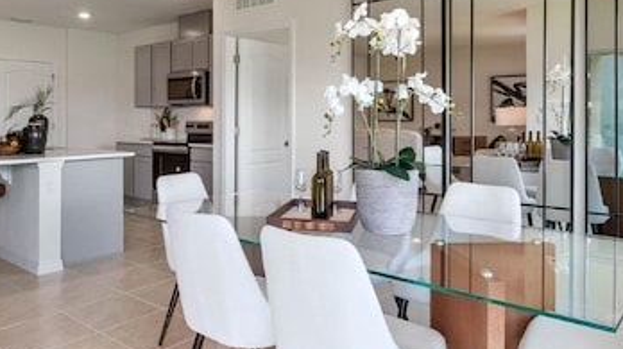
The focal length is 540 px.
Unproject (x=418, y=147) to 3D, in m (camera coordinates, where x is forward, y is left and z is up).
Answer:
(3.95, -0.75, 0.20)

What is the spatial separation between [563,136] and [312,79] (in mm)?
1959

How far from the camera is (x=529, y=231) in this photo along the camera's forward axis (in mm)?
2394

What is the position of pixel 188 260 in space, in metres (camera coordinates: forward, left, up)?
(1.90, 0.44, -0.30)

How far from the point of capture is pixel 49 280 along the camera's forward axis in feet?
12.6

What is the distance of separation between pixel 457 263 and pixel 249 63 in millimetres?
4003

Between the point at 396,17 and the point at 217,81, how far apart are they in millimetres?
3535

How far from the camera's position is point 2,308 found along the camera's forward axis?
325cm

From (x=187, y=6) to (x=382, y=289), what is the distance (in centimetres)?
421

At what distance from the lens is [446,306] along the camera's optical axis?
1862 millimetres

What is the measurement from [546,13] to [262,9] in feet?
7.90

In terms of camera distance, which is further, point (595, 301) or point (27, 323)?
point (27, 323)

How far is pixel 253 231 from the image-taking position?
2.17 meters

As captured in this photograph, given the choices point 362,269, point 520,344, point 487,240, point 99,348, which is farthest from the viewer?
point 99,348

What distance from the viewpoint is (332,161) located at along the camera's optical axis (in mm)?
4433

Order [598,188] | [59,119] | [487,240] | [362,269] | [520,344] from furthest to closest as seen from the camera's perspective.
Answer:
[59,119] → [598,188] → [487,240] → [520,344] → [362,269]

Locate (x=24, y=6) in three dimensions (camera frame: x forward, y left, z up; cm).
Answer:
(596, 335, 196)

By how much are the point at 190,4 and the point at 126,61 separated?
7.93 feet

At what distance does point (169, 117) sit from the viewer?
7.30 metres

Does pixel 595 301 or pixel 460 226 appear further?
pixel 460 226

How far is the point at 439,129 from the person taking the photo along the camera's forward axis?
3.85 m

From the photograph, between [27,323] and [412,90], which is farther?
[27,323]

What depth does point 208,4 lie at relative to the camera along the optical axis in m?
6.09
